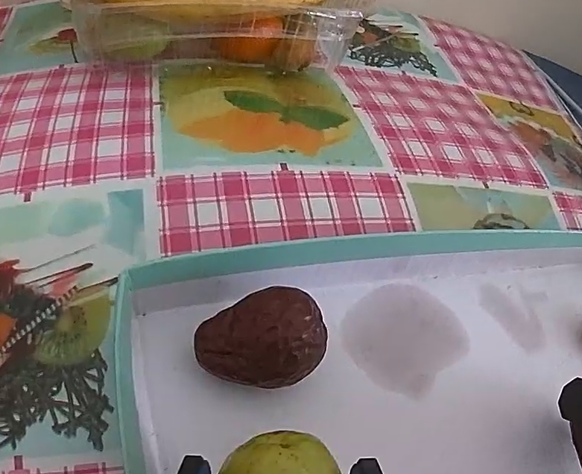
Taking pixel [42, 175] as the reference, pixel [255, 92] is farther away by 68 mm.
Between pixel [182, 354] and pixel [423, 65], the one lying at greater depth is pixel [423, 65].
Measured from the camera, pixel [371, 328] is 182 mm away.
